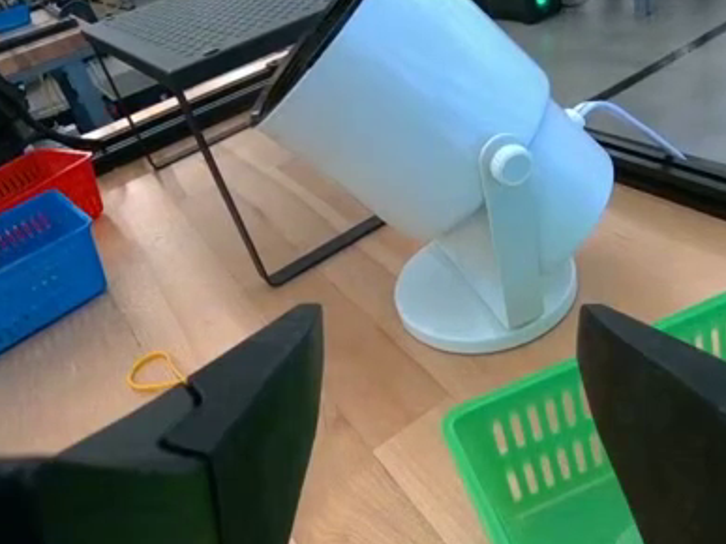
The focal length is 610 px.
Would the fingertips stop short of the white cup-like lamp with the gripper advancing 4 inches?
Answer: Yes.
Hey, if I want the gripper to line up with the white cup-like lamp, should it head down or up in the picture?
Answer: Up.
